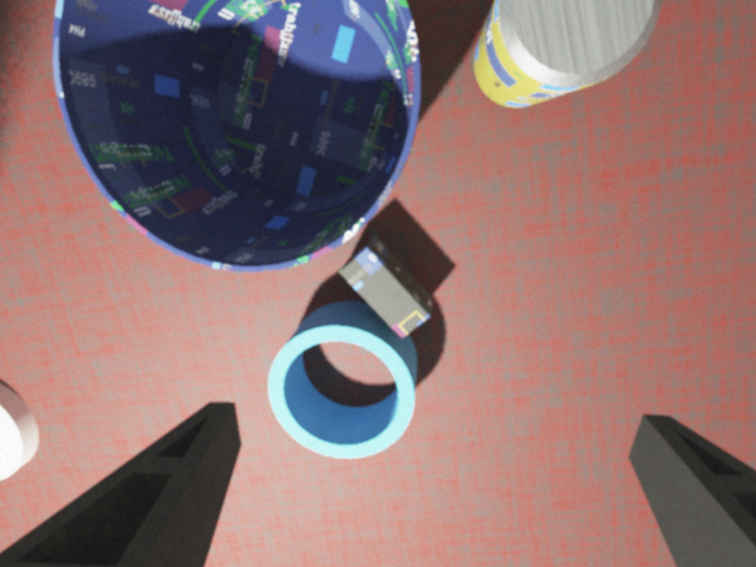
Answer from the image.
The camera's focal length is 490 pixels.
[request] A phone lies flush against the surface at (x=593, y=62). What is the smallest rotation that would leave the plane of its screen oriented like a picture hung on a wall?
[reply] 89°
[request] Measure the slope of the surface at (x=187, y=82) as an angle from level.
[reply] 77°
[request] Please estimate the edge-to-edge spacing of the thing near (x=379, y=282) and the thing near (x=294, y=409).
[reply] 0.6 centimeters
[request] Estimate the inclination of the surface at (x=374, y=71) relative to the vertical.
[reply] 90°
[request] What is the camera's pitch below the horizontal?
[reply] 72°
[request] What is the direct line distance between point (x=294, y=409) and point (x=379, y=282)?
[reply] 10.8 centimeters
